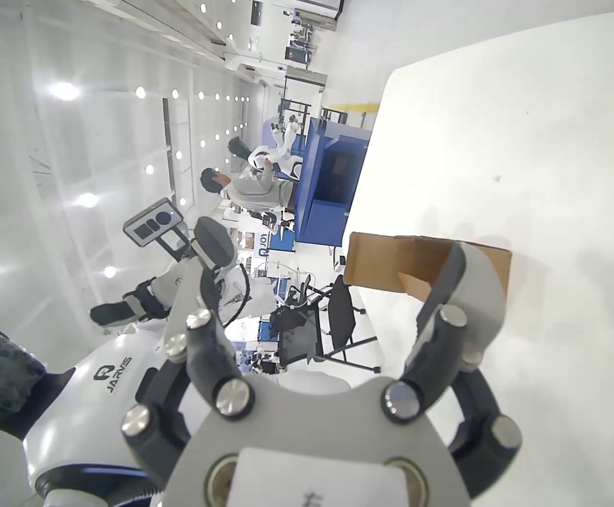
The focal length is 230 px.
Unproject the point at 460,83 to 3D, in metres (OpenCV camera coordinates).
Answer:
(0.244, -0.270, 0.376)

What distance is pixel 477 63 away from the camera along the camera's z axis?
13.41 inches

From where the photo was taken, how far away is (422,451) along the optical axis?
51 millimetres

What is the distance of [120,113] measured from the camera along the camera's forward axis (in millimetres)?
3831

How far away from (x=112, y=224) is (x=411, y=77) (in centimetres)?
512.7

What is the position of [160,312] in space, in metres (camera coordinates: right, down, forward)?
(-0.179, 0.081, 0.258)

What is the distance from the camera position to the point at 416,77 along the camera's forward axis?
51.8cm

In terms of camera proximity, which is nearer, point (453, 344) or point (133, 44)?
point (453, 344)

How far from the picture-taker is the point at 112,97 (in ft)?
11.975

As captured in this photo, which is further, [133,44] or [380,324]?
[133,44]

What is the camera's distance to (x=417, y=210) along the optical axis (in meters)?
0.449

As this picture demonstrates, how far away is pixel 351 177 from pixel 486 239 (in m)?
1.098

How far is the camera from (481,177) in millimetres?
316

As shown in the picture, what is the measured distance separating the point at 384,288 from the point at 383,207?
313 mm

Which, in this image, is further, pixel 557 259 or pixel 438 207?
pixel 438 207

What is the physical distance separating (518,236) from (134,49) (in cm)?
626.4

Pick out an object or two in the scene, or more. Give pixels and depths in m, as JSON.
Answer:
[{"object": "tabletop", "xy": [479, 144], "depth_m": 0.324}]

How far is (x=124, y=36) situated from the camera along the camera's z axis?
3641mm
